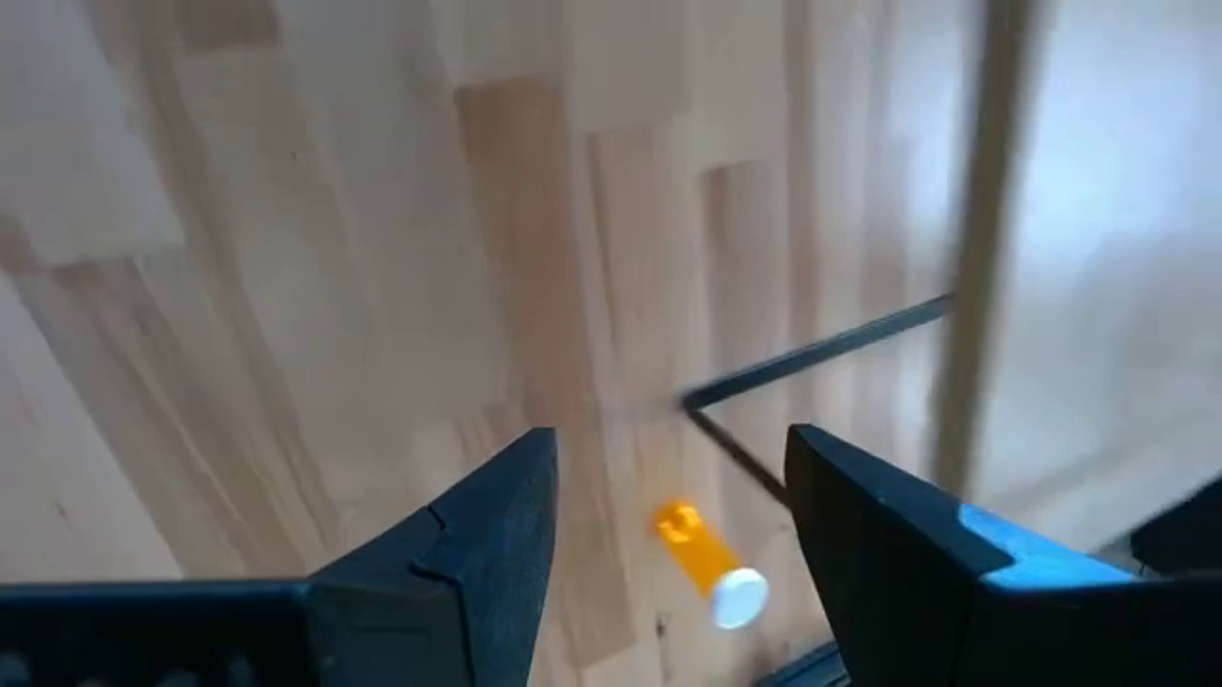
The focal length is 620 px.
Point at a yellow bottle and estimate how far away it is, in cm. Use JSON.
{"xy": [732, 584], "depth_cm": 25.6}
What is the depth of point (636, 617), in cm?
32.8
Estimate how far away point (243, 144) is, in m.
0.18
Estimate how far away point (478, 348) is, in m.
0.23
